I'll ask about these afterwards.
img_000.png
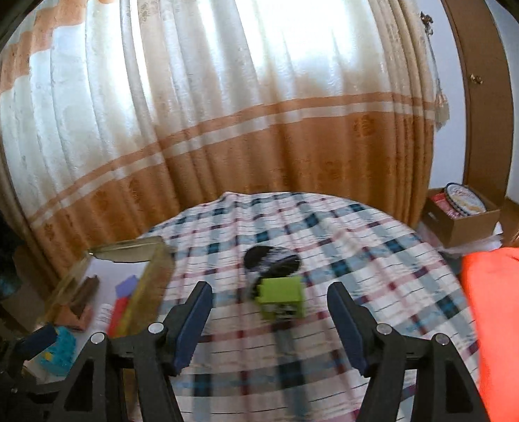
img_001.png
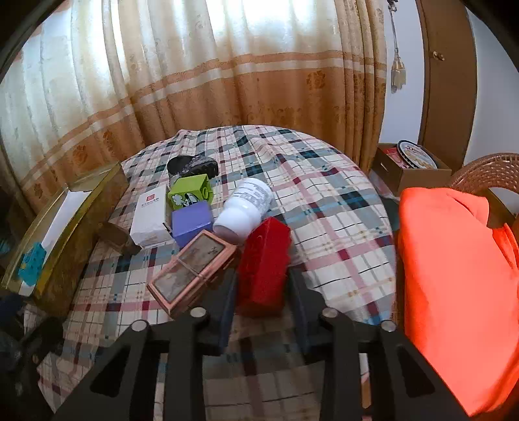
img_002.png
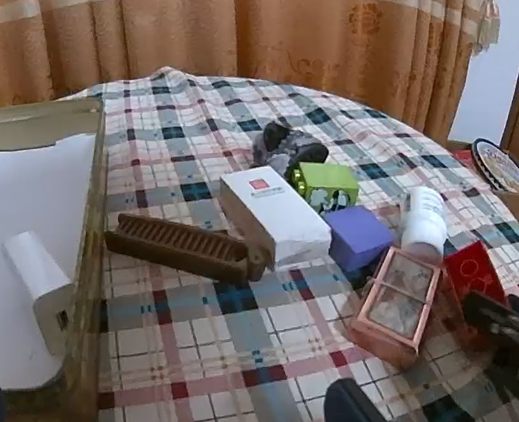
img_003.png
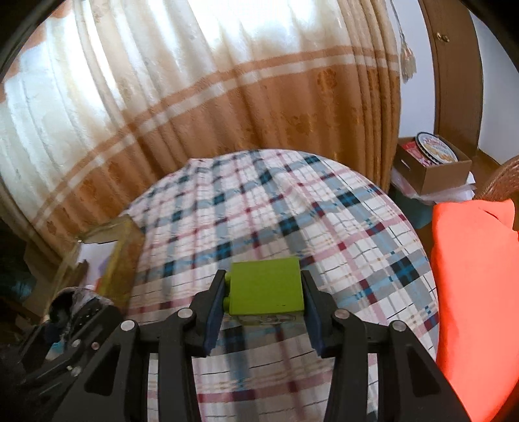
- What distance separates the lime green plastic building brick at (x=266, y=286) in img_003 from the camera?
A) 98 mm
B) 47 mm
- A)
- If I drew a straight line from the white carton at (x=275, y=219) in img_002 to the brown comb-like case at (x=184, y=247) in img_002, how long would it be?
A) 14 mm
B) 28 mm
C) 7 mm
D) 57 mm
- D)
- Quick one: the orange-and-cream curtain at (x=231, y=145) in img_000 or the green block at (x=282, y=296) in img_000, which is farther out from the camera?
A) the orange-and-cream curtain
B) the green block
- A)
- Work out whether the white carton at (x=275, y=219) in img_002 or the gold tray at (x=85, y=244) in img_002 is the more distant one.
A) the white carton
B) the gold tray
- A)
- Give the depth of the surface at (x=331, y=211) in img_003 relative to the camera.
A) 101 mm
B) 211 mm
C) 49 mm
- B)
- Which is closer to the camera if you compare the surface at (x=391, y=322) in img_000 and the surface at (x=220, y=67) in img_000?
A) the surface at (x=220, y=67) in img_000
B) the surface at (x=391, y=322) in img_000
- B)
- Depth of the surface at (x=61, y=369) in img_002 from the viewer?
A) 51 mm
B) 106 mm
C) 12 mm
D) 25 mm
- B)
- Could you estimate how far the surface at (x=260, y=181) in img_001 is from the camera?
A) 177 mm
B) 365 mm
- A)
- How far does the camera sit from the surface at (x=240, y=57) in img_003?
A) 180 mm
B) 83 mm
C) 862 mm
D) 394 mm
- D)
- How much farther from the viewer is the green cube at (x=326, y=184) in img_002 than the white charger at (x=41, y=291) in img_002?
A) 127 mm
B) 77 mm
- A)
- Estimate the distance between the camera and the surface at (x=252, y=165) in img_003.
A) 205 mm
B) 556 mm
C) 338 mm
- C)
